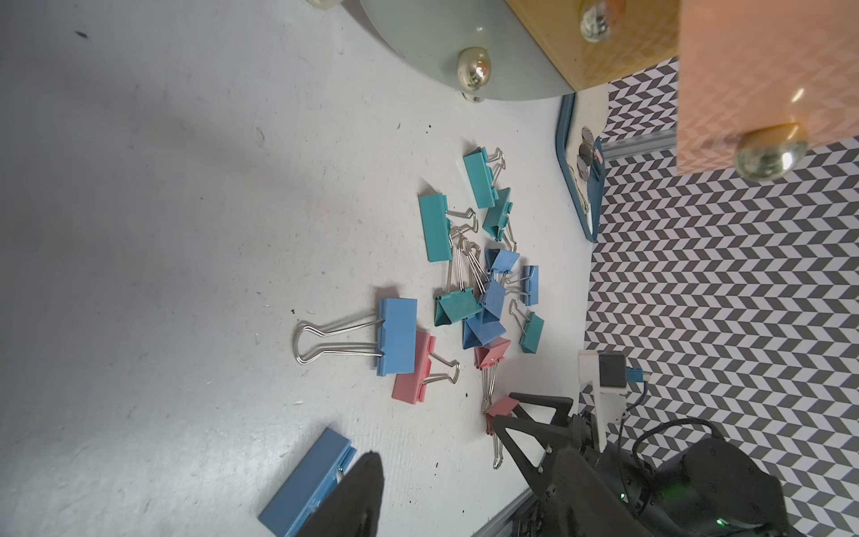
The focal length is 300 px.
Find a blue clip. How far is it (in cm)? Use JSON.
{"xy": [398, 310], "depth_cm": 21.4}
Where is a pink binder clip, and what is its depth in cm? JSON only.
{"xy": [410, 385], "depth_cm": 23.1}
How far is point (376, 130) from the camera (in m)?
0.209
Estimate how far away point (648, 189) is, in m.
0.765
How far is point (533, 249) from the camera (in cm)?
45.4
